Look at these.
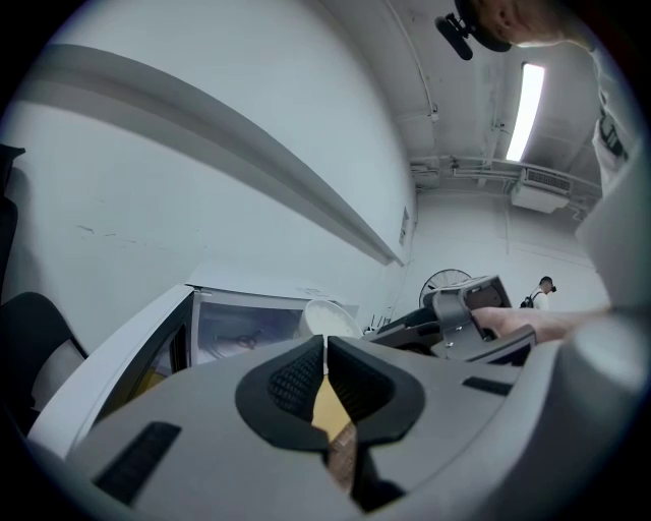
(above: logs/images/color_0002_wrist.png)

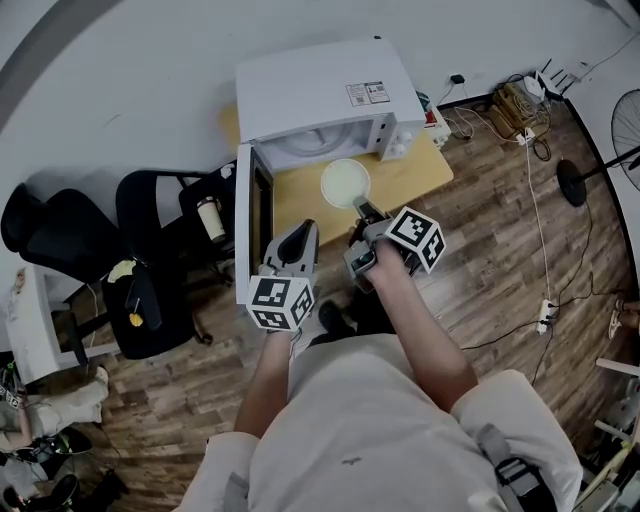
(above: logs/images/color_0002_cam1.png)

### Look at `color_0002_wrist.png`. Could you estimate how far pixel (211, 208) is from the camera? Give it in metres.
About 0.524 m

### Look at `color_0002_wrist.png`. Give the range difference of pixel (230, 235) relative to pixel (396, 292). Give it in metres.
About -2.001 m

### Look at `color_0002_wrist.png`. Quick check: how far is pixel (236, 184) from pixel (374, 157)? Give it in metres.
About 1.207 m

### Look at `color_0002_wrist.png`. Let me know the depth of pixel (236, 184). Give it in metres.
About 0.586 m

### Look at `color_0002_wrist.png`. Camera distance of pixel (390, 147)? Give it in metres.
About 1.494 m

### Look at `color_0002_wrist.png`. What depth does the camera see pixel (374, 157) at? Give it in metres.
About 1.209 m

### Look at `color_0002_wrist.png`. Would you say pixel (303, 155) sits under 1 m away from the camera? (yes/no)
Yes

